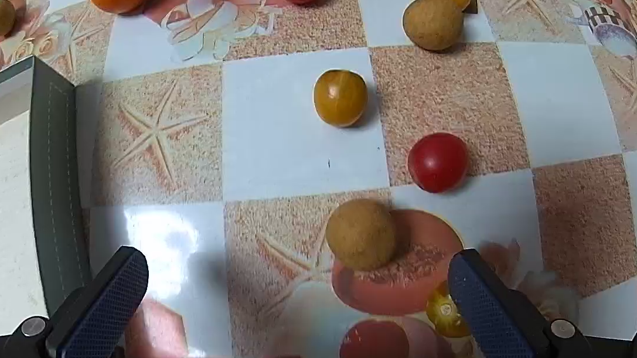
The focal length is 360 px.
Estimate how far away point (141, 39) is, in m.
0.171
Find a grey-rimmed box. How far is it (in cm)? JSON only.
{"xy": [53, 168], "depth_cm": 13.3}
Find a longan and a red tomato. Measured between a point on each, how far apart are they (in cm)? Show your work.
Longan: at (360, 234), depth ≈ 11.6 cm
Red tomato: at (438, 162), depth ≈ 12.2 cm
Difference across the image ≈ 3.7 cm
Depth difference = 12.2 - 11.6 = 0.6 cm
Distance = √(difference across the image² + depth difference²) = √(3.7² + 0.6²) = 3.7 cm
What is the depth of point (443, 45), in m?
0.144
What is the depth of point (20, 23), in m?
0.189
